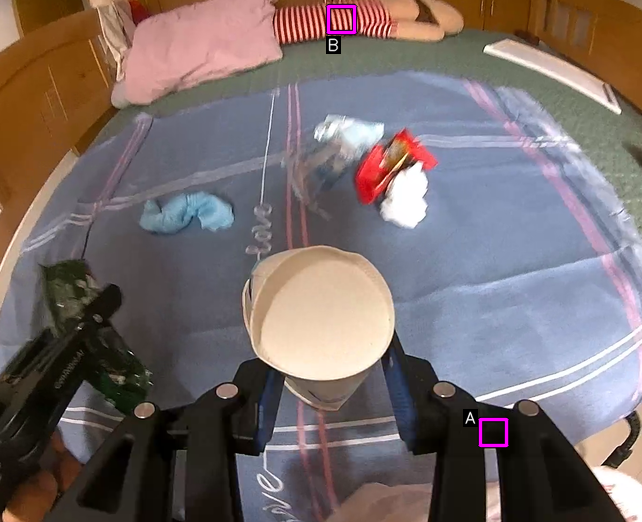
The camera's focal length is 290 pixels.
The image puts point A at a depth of 5.7 centimeters.
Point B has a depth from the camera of 71.0 centimeters.
